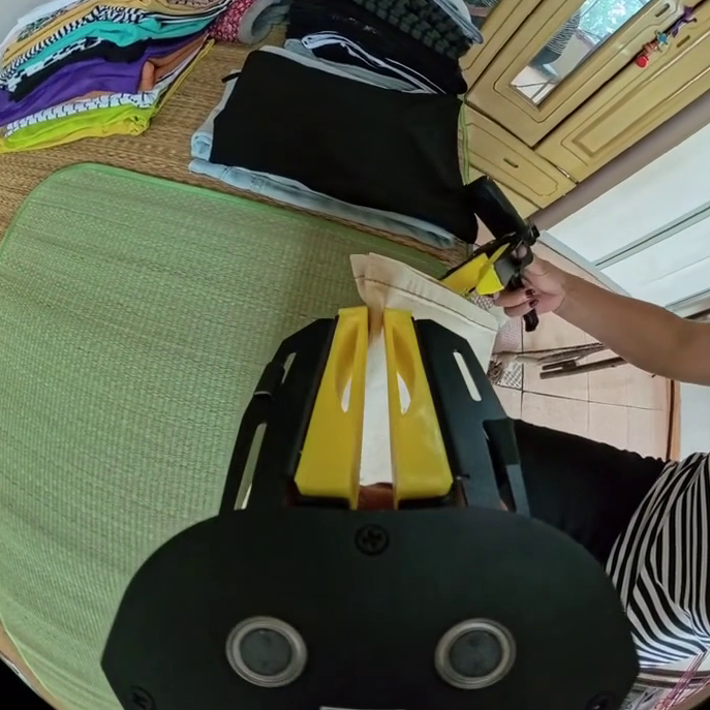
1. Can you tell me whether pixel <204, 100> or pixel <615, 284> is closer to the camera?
Pixel <204, 100>, I think.
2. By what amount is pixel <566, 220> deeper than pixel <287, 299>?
0.983 m, approximately.
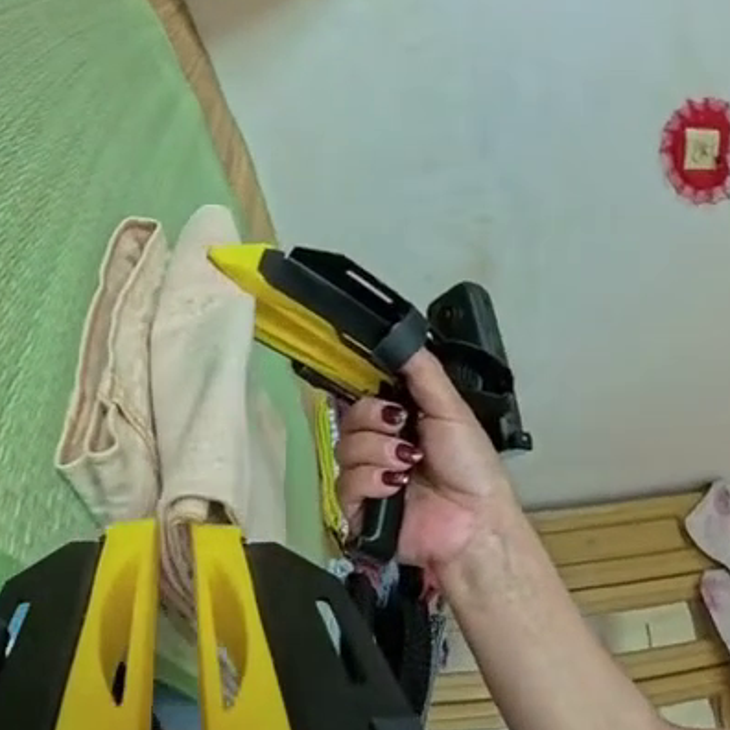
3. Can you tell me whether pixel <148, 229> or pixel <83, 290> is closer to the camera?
Pixel <83, 290>, I think.
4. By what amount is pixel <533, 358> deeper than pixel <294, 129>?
0.577 m, approximately.
